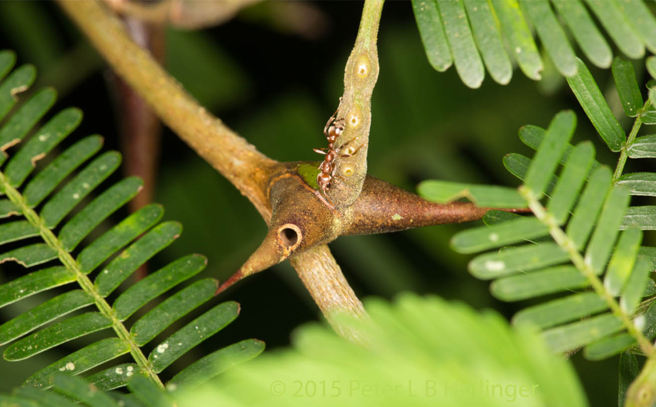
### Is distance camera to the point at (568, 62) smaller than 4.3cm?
No.

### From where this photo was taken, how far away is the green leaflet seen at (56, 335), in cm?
8.1

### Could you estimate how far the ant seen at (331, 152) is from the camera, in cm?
7.7

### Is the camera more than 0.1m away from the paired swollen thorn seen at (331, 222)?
No.

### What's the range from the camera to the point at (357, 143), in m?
0.072

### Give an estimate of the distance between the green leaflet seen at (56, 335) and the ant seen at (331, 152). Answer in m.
0.031

